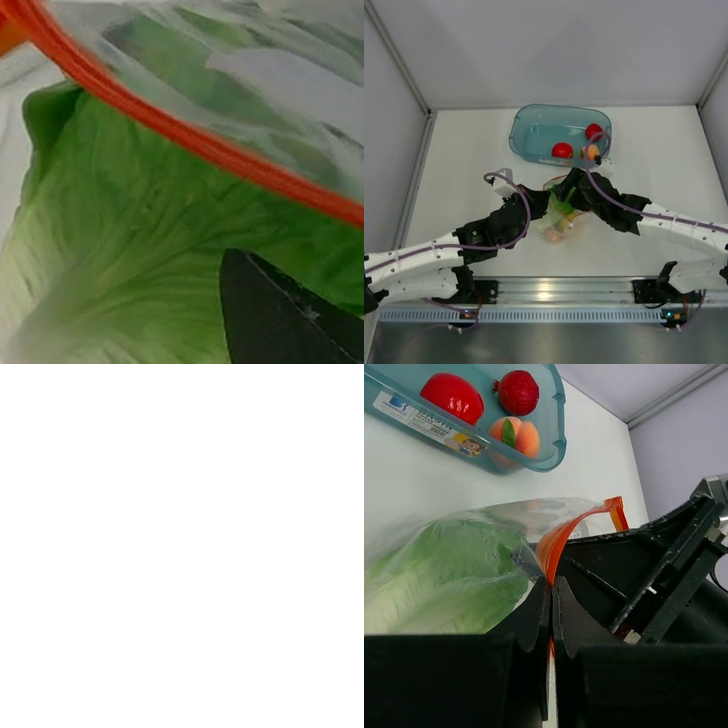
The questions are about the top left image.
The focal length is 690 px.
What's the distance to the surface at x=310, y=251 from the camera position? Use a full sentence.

The estimated depth of the surface at x=310, y=251 from the camera is 18.8 centimeters.

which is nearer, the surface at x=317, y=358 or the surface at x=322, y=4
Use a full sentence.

Of the surface at x=322, y=4 and the surface at x=317, y=358, the one nearer the lens is the surface at x=317, y=358.

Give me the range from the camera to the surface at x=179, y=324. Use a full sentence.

The surface at x=179, y=324 lies at roughly 19.2 centimeters from the camera.

